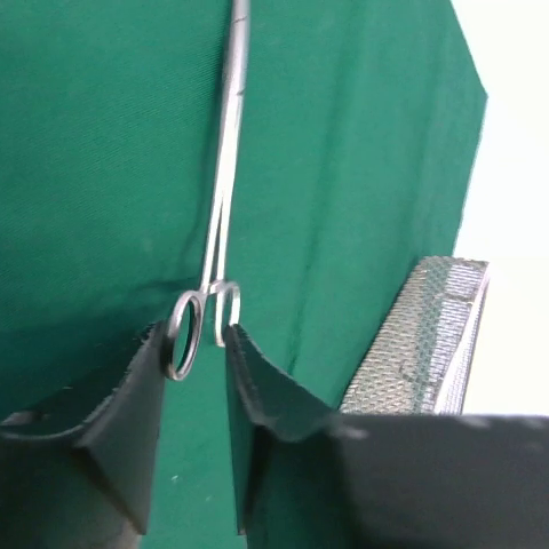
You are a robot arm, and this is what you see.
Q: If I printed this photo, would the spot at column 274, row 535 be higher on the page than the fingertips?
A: No.
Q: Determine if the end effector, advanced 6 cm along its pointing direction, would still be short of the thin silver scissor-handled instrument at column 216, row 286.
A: no
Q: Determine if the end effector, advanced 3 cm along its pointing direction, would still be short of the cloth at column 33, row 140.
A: no
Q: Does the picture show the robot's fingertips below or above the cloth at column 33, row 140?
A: The robot's fingertips appear below the cloth at column 33, row 140 in the picture.
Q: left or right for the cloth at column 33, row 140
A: Left, as far as I can tell.
